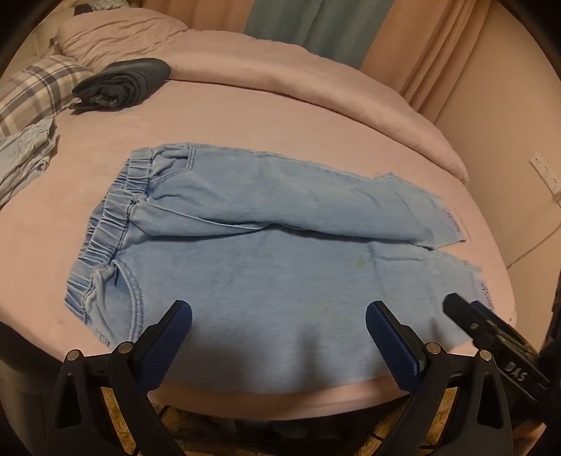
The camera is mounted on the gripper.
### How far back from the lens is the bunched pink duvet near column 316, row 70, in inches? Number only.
20.0

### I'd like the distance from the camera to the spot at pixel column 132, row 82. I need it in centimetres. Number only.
25.2

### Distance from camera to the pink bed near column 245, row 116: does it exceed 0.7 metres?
no

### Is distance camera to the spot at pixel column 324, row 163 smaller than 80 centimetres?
yes

